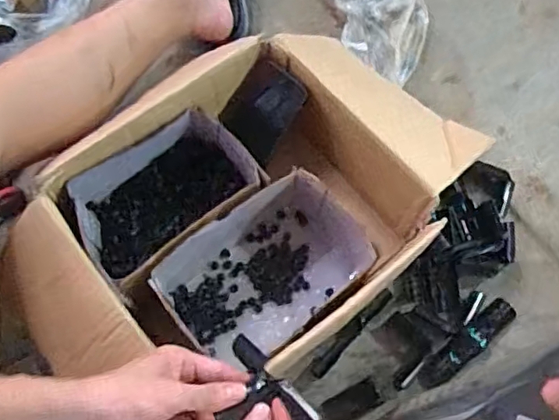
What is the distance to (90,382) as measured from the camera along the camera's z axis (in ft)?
1.532

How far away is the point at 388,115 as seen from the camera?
2.265 ft

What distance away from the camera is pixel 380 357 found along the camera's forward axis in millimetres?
718

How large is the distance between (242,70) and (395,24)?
0.249 m

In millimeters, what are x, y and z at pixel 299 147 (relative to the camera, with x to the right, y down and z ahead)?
(25, -78, 760)

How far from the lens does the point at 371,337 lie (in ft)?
2.358

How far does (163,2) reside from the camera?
2.547 ft

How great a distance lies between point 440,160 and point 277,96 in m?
0.205

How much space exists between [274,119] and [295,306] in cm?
22.7

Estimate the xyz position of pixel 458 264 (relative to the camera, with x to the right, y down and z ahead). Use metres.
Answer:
(0.219, 0.067, 0.743)

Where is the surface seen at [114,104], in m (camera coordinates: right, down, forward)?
(-0.196, -0.126, 0.727)

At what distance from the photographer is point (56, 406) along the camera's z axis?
45.6 cm

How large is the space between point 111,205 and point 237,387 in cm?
31.0

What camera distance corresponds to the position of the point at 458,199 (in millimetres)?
777

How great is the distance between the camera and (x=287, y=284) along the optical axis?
2.379ft

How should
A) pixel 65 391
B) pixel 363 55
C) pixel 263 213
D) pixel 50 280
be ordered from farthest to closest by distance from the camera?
pixel 363 55
pixel 263 213
pixel 50 280
pixel 65 391

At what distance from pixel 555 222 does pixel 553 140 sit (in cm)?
11.6

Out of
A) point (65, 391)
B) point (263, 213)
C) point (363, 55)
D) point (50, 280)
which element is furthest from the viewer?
point (363, 55)

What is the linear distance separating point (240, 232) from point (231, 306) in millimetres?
89

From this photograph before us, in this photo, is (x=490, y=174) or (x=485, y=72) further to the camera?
(x=485, y=72)

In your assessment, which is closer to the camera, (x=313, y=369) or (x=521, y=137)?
(x=313, y=369)

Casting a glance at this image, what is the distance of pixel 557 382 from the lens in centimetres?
61.6

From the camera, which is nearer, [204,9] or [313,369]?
[313,369]
